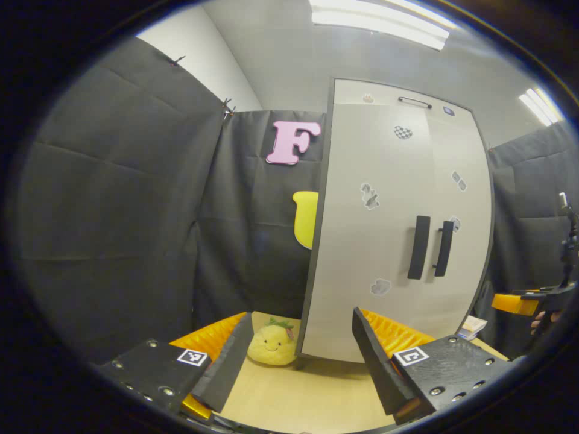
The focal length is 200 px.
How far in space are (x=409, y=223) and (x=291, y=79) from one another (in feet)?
8.937

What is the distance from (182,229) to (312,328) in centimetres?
84.0

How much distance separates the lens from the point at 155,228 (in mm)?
740

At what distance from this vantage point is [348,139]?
1.517ft

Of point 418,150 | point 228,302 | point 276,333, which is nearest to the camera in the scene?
point 418,150

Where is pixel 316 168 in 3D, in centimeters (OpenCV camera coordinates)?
(15.3, -31.4, 105.5)

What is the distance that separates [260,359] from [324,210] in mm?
671

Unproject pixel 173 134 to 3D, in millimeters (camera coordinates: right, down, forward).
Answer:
(-603, -476, 773)

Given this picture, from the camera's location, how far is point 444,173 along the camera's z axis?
0.408 meters

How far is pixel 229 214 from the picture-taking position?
3.390ft

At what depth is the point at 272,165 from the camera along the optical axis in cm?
108.2

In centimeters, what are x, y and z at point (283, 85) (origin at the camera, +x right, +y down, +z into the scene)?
(-12.4, -214.3, 217.1)

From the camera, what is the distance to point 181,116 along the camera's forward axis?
78.4 cm

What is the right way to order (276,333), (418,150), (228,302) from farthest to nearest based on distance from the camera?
1. (228,302)
2. (276,333)
3. (418,150)

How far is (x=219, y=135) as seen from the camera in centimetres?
111.0

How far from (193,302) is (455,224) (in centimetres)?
133.2

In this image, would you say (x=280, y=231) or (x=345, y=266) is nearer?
(x=345, y=266)

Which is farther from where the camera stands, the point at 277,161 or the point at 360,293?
the point at 277,161

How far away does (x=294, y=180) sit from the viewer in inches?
41.86

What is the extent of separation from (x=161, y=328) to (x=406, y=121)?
4.581 feet

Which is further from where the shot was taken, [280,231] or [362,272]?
[280,231]

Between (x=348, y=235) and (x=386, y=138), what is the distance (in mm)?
313

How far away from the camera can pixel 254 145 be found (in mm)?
1103
